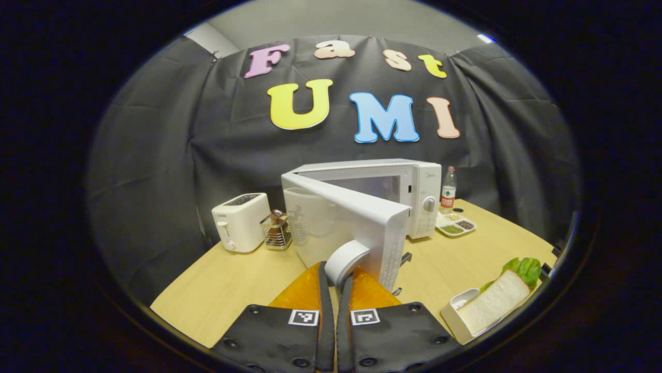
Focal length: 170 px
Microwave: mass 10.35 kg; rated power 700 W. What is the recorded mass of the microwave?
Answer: 10.35 kg
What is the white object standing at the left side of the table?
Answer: It is a toaster.
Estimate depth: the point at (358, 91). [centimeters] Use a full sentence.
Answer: The picture puts the point at (358, 91) at a depth of 72.8 cm.
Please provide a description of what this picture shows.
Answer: A fisheye view shows a two-jawed gripper in front of a white microwave with its door open, on a light wooden table with a toaster, bread and other items, before a black backdrop bearing colourful letters.
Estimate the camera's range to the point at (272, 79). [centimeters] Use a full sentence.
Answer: The range from the camera to the point at (272, 79) is 69.5 cm.
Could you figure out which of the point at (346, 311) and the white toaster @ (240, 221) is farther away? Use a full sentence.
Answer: Comparing the point at (346, 311) with the white toaster @ (240, 221), the object at greater depth is the white toaster @ (240, 221).
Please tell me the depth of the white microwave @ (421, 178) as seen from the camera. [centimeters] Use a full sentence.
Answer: The camera sees the white microwave @ (421, 178) at a depth of 40.5 cm.
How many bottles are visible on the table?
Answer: One bottle.
